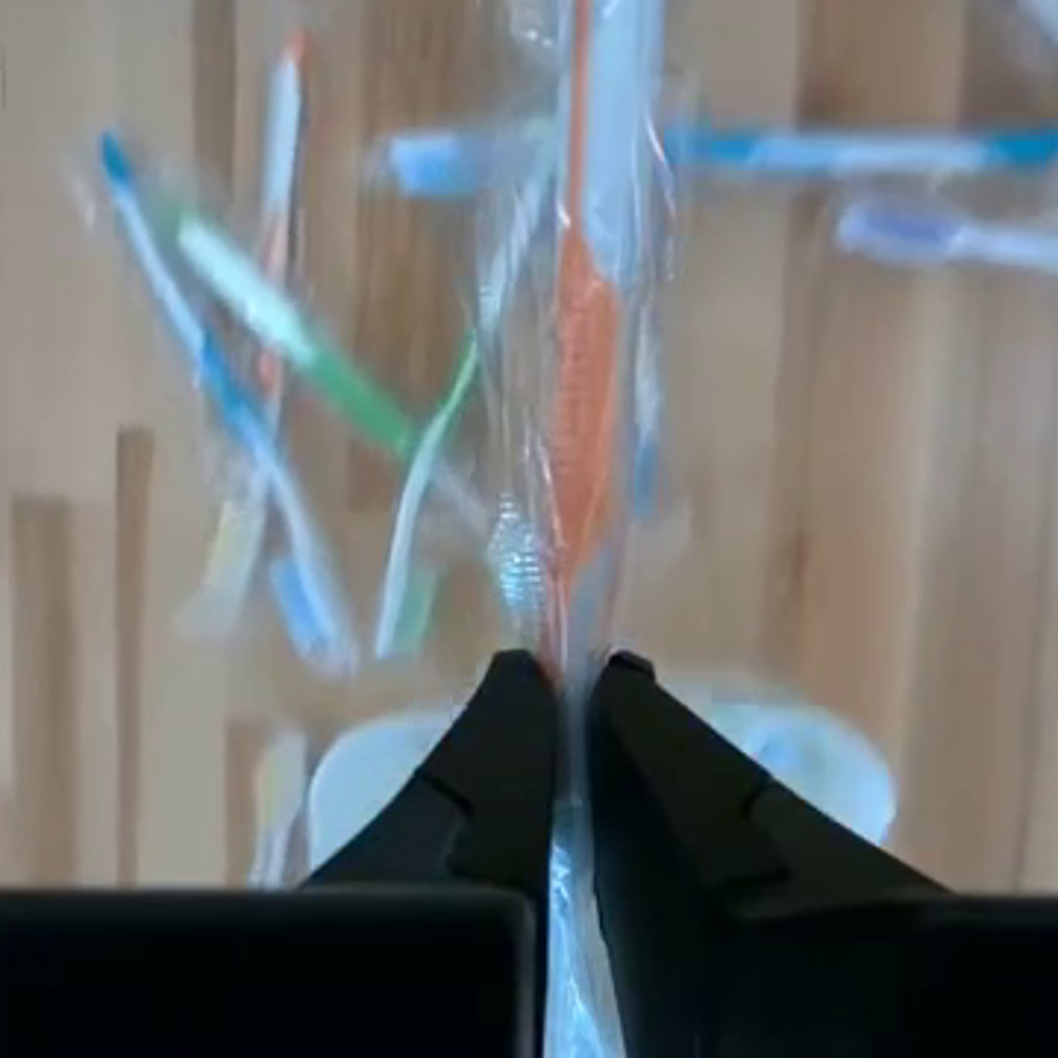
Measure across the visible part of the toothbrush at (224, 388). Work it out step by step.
Physical size ≈ 19.6 cm
Edge pixels: (113, 135), (347, 668)
Apparent size = √((347 − 113)² + (668 − 135)²) = 582 px
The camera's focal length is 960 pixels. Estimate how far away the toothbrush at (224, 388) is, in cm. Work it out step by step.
Distance = focal length × physical size / apparent size = 960 × 19.6 / 582 = 32.3 cm
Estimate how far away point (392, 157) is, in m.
0.301
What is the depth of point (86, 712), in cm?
34.6
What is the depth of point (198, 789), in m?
0.338
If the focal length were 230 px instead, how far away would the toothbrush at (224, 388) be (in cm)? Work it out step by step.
Distance = focal length × physical size / apparent size = 230 × 19.6 / 582 = 7.7 cm
